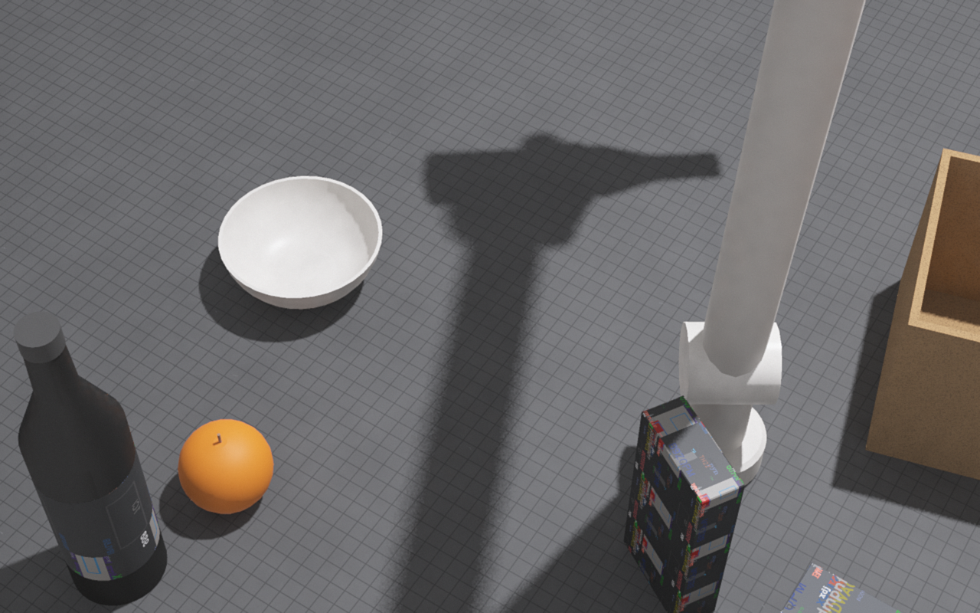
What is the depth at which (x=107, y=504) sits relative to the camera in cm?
111.5

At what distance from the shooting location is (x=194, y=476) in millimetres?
1228

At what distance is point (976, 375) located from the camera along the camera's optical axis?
120.3 centimetres

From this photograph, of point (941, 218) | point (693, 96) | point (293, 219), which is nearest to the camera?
point (941, 218)

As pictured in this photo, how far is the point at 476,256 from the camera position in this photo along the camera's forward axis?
4.763 ft

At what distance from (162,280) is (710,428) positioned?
1.731ft

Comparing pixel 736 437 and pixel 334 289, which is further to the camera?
pixel 334 289

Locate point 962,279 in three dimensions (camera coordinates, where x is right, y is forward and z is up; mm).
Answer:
(427, 1402, 25)

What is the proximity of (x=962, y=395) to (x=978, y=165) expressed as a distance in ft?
0.671

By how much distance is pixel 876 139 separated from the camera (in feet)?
5.097

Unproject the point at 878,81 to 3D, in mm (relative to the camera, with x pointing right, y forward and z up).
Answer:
(403, 1607, 233)

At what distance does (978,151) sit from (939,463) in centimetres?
39.2

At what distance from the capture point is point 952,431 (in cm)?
126.2

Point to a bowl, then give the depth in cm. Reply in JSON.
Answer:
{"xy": [300, 241], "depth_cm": 145.5}

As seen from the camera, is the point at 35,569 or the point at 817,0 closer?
the point at 817,0

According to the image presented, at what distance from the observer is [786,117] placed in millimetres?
939

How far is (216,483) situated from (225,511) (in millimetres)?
33

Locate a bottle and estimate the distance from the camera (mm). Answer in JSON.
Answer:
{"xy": [86, 472], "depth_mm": 1078}

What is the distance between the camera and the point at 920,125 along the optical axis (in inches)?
61.67
